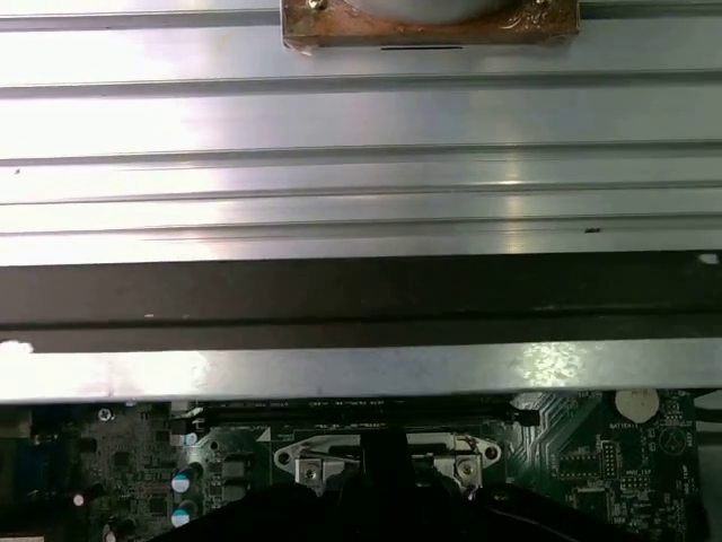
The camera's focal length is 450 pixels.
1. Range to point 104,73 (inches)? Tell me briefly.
Point 104,73 has a depth from the camera of 9.4 inches.
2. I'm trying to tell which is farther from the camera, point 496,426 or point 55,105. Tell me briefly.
Seen from the camera, of point 496,426 and point 55,105 the further one is point 55,105.
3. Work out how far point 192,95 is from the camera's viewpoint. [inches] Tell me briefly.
In this image, the depth of point 192,95 is roughly 9.4 inches.
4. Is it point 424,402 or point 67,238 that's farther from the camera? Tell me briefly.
Of point 424,402 and point 67,238, the one with the larger depth is point 67,238.
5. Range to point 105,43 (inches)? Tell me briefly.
The range from the camera to point 105,43 is 9.4 inches.
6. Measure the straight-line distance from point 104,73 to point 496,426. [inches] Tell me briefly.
The distance of point 104,73 from point 496,426 is about 10.6 inches.
